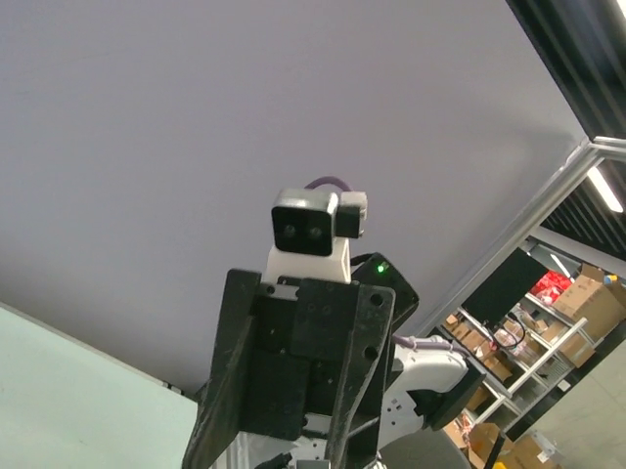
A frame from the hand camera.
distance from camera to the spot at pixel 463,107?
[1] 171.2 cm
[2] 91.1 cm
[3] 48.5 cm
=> 3
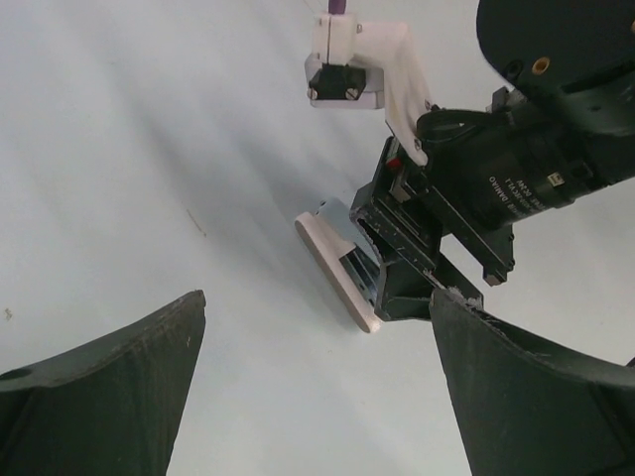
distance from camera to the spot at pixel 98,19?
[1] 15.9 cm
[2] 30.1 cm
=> 2
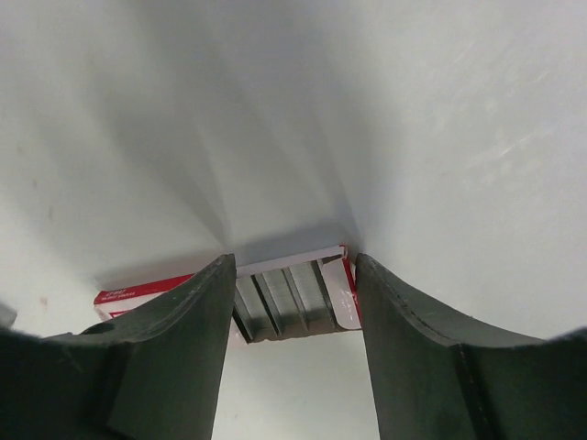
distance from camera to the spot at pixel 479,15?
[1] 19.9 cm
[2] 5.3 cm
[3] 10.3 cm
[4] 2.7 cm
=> 3
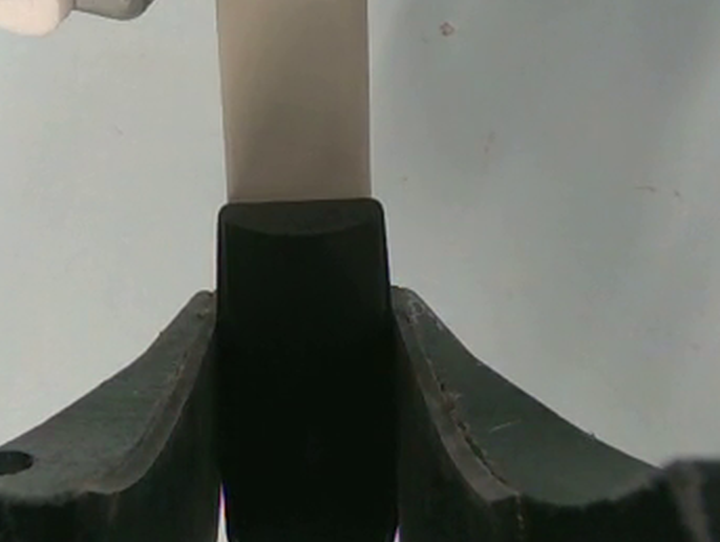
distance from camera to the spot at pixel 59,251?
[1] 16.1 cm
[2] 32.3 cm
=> 2
